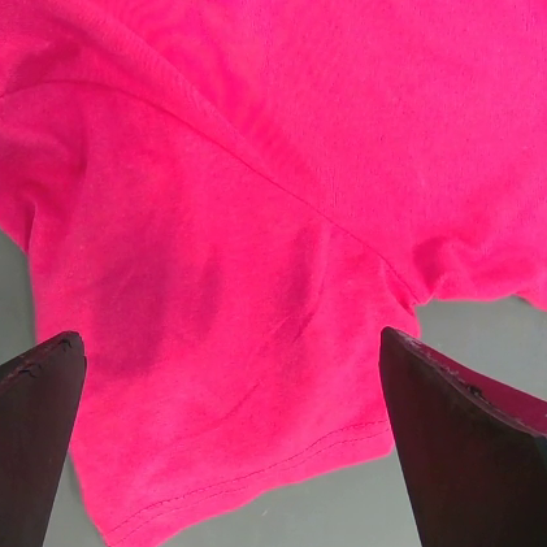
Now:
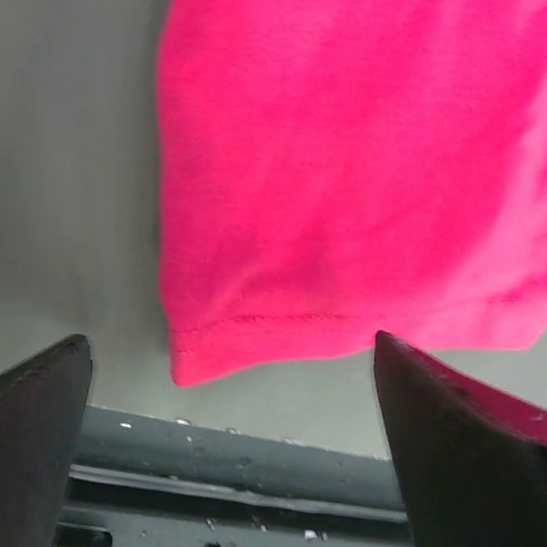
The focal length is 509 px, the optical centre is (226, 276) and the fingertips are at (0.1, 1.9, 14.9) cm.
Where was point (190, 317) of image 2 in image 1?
[112, 519]
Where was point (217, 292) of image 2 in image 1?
[126, 495]
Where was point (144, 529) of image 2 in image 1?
out of view
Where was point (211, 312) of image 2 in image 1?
[126, 510]
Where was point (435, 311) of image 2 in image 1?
[299, 454]
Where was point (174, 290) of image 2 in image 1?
[94, 505]
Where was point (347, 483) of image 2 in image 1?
out of view
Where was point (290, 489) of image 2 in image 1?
out of view
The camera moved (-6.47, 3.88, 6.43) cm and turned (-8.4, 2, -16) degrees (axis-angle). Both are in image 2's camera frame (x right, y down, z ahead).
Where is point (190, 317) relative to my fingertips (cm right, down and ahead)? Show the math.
Same point in image 1: (112, 519)
Lens distortion: small
Corrected for the turn = (112, 519) rotated by (8.4, -2, 16) degrees = (50, 395)
Parallax in x = 50 - 190 = -140 px
Pixels from centre = 50 - 226 = -176 px
Depth = (focal length × move right - pixels from centre × move ahead) / parallax = (509 × (-6.47) - (-176) × 6.43) / (-140) = (-3293.23 - (-1131.68)) / (-140) = -2161.55 / (-140) = 15.4 cm
Right of the camera = (x - centre x) × depth / focal length = (190 - 226) × 15.4 / 509 = -1.1 cm
Down from the camera = (y - centre y) × depth / focal length = (317 - 276) × 15.4 / 509 = 1.2 cm
From the fingertips = (right, down, depth) - fingertips = (-1.1, 1.2, 15.4) - (0.1, 1.9, 14.9) = (-1.2, -0.7, 0.5) cm
If I closed now, would that point be between the fingertips? maybe
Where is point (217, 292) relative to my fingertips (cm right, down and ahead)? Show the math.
Same point in image 1: (126, 495)
Lens distortion: small
Corrected for the turn = (126, 495) rotated by (8.4, -2, 16) degrees = (68, 377)
Parallax in x = 68 - 217 = -149 px
Pixels from centre = 68 - 226 = -158 px
Depth = (focal length × move right - pixels from centre × move ahead) / parallax = (509 × (-6.47) - (-158) × 6.43) / (-149) = (-3293.23 - (-1015.94)) / (-149) = -2277.29 / (-149) = 15.3 cm
Right of the camera = (x - centre x) × depth / focal length = (217 - 226) × 15.3 / 509 = -0.3 cm
Down from the camera = (y - centre y) × depth / focal length = (292 - 276) × 15.3 / 509 = 0.5 cm
From the fingertips = (right, down, depth) - fingertips = (-0.3, 0.5, 15.3) - (0.1, 1.9, 14.9) = (-0.4, -1.4, 0.4) cm
If I closed now, would that point be between the fingertips? maybe
